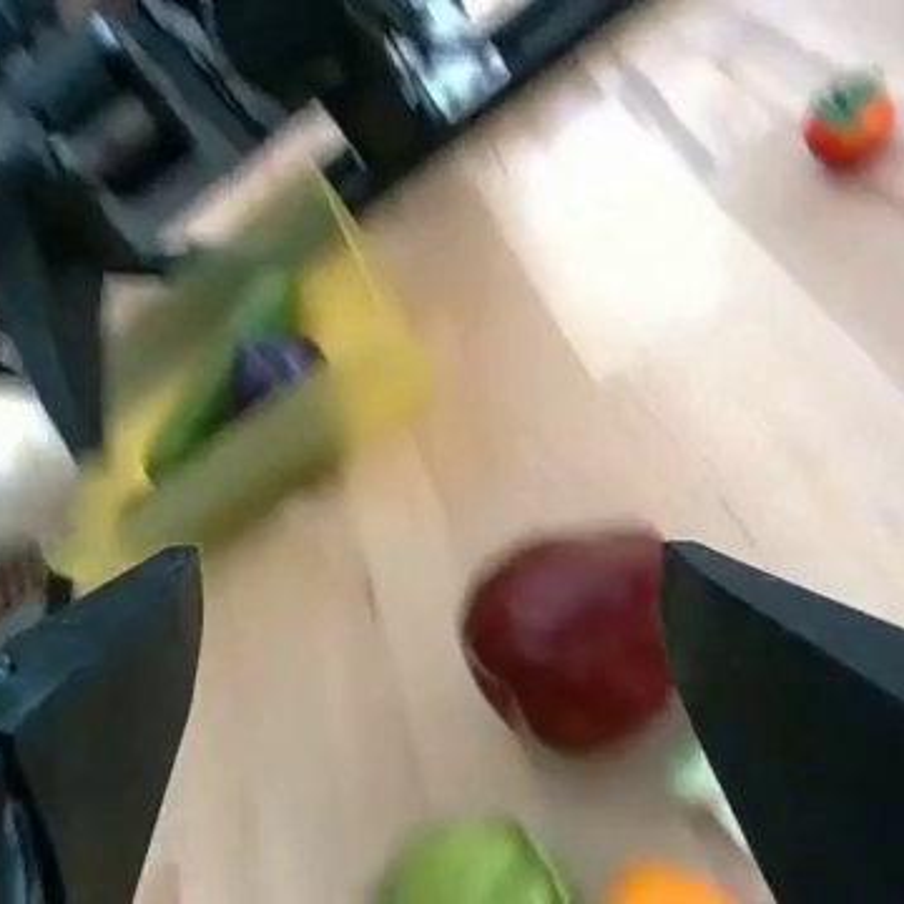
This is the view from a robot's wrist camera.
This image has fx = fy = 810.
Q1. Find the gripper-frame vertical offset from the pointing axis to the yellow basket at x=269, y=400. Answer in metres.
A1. down by 0.081

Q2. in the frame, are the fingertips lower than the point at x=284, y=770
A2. no

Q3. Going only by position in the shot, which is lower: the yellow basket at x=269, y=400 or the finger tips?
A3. the finger tips

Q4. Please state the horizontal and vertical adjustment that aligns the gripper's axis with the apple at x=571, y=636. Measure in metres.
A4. right by 0.065; down by 0.091

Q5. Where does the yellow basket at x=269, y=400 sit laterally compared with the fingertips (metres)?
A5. left by 0.051

